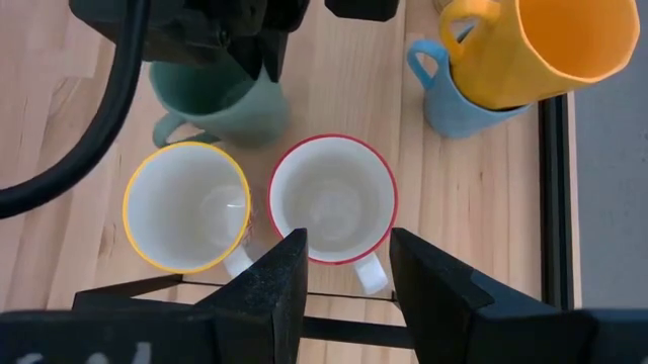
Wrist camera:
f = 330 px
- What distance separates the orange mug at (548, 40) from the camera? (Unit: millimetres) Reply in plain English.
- The estimated depth of the orange mug at (548, 40) from the camera is 259 mm.
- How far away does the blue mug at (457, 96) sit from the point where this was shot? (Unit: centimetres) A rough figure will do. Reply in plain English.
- The blue mug at (457, 96) sits 28 cm from the camera.
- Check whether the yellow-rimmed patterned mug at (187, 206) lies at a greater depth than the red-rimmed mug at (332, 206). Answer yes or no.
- No.
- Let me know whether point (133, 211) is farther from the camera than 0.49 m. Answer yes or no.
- No.
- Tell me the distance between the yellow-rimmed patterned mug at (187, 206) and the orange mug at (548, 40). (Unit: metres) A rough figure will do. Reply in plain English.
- The estimated distance from the orange mug at (548, 40) to the yellow-rimmed patterned mug at (187, 206) is 0.32 m.
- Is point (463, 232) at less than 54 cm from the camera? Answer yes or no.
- Yes.
